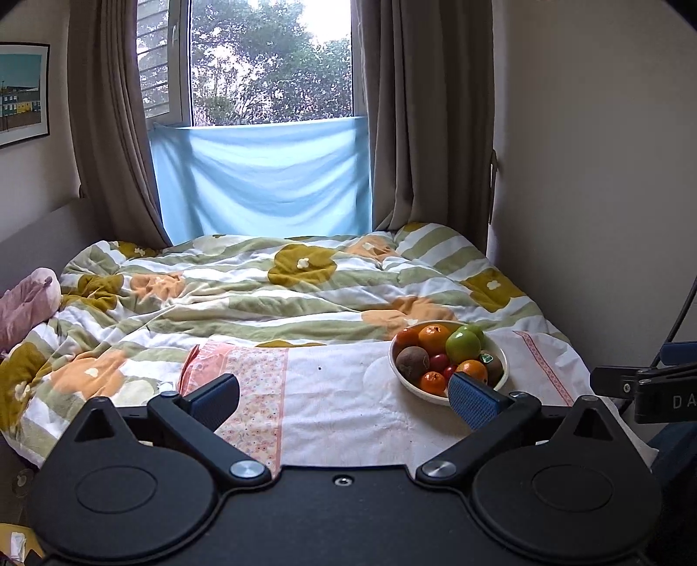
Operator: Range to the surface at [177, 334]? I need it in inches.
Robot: 37.1 inches
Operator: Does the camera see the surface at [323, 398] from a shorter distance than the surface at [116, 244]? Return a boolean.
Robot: true
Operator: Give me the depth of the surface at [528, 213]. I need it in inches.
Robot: 48.0 inches
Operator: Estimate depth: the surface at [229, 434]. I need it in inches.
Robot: 16.3 inches
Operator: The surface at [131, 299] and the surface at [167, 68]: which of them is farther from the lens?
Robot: the surface at [167, 68]
